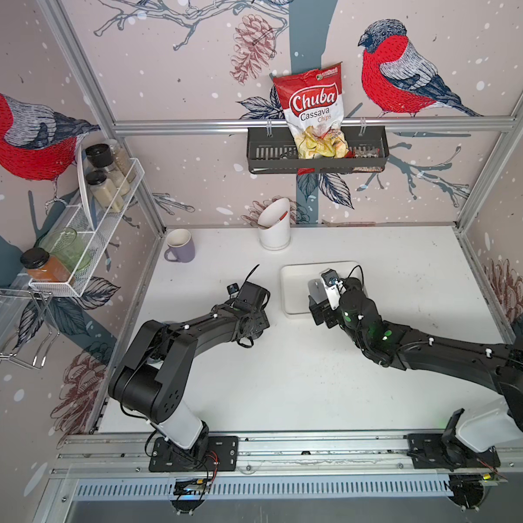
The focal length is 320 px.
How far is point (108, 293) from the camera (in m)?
0.955
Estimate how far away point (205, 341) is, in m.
0.563
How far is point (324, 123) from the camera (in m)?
0.862
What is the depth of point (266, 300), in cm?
80.7
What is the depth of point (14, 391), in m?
0.645
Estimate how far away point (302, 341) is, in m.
0.927
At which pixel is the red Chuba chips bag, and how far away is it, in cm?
(312, 103), 80.9 cm
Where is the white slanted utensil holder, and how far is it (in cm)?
(274, 224), 105.9 cm
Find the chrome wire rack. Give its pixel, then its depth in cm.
(43, 364), 62.0 cm
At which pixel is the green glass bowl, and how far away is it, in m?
(62, 243), 0.715 m
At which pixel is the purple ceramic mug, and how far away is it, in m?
(181, 246), 1.036 m
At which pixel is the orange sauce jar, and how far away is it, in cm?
(40, 264), 59.5 cm
